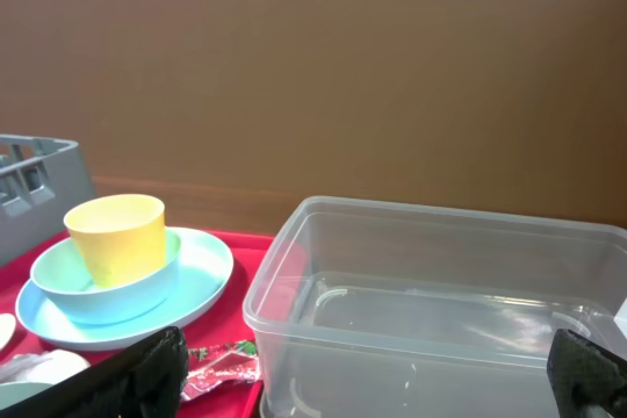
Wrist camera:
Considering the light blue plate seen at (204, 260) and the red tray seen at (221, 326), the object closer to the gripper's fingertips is the red tray.
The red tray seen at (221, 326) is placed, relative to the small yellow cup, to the right in this shot.
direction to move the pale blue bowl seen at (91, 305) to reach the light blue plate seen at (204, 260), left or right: right
